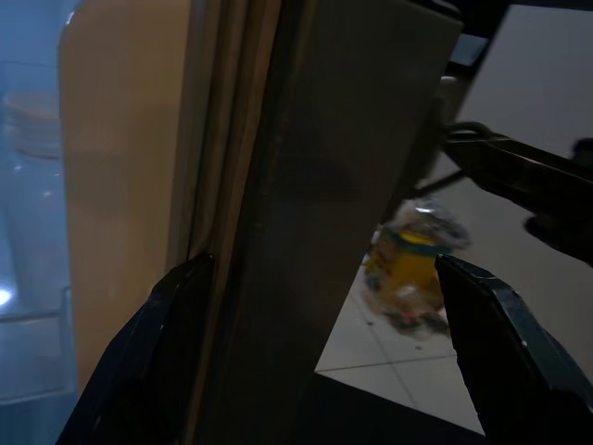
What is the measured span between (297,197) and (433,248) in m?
1.078

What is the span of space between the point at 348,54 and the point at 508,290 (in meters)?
0.061

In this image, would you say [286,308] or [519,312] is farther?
[286,308]

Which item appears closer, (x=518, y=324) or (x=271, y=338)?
(x=518, y=324)

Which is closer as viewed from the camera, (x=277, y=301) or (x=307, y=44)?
(x=307, y=44)

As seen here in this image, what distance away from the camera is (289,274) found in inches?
4.22

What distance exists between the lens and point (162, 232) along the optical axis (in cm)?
11.0

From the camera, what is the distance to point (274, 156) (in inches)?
3.33

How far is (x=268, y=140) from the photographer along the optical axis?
83 millimetres

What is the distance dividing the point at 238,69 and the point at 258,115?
0.035 feet

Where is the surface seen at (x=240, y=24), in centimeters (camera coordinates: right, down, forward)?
(-1.3, -4.1, 7.8)

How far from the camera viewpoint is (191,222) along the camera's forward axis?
10.5 cm

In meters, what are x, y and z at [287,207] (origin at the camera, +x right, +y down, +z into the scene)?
(-0.004, -0.004, 0.094)

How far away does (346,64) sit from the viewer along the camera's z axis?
7.9 centimetres

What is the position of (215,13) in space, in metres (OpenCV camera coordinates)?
(-0.019, -0.045, 0.080)

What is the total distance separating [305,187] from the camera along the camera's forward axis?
0.092m

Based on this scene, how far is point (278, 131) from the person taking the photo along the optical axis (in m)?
0.082

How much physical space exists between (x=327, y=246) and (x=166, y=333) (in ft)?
0.165

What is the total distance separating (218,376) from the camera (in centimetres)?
12.1

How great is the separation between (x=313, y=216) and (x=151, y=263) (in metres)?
0.056

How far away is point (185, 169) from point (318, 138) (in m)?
0.036
